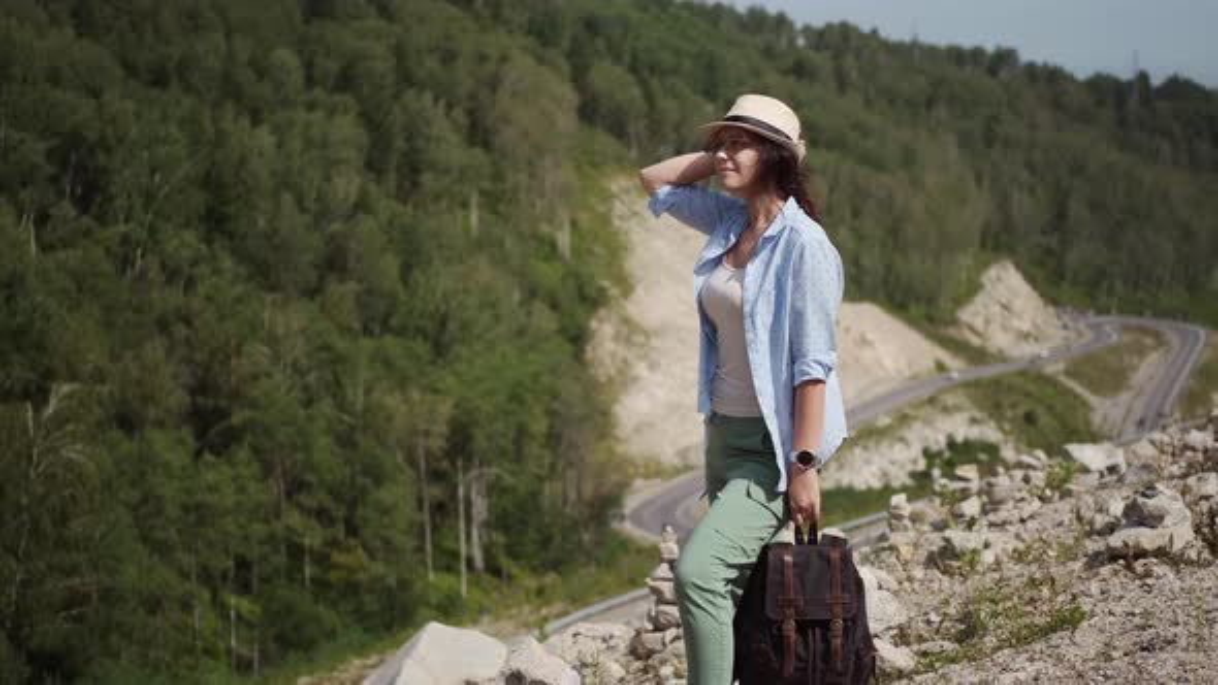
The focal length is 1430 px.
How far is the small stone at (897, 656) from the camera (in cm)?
916.4
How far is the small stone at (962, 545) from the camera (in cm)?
1247.7
